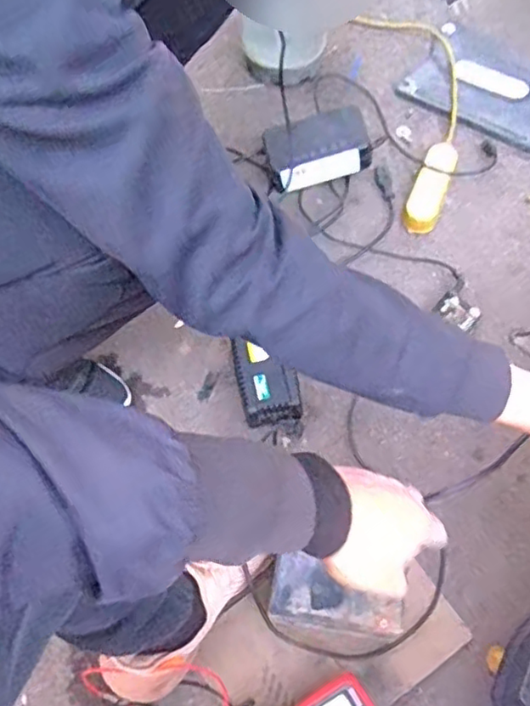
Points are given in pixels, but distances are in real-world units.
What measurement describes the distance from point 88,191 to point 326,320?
180 mm

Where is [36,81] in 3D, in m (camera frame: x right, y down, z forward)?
(-0.128, -0.152, 0.371)

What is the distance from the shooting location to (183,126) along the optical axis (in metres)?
0.41

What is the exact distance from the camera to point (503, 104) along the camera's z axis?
1.13 metres

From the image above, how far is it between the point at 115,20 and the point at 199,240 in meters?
0.13

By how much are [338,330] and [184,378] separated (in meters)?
0.50

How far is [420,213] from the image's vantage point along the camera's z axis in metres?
1.02

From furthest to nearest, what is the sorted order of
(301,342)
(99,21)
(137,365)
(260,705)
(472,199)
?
(472,199), (137,365), (260,705), (301,342), (99,21)

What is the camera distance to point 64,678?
0.73m

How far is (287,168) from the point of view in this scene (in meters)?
1.02

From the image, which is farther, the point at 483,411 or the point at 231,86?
the point at 231,86

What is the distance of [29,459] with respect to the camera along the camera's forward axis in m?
0.28

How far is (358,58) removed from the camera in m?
1.20

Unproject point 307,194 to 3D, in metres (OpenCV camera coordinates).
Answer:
(0.072, -0.261, 1.060)

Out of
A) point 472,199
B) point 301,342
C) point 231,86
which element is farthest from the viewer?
point 231,86

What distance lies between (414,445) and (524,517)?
17.3cm

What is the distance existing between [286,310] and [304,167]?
2.127 feet

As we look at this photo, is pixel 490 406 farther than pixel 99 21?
Yes

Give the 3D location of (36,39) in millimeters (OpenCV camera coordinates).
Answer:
(-125, -171, 362)

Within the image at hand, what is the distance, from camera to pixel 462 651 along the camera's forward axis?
0.73m

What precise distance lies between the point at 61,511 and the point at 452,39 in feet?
3.96

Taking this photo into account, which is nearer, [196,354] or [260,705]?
[260,705]

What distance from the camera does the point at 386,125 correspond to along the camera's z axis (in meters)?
1.12
